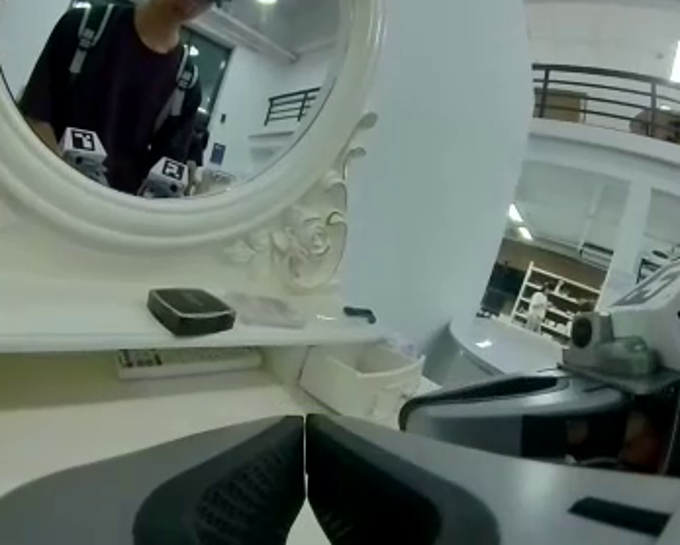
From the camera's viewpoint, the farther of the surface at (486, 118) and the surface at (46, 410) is the surface at (486, 118).
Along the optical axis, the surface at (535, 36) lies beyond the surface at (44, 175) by 2.867 m.
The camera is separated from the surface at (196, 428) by 0.245 m.
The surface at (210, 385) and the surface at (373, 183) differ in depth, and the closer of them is the surface at (210, 385).
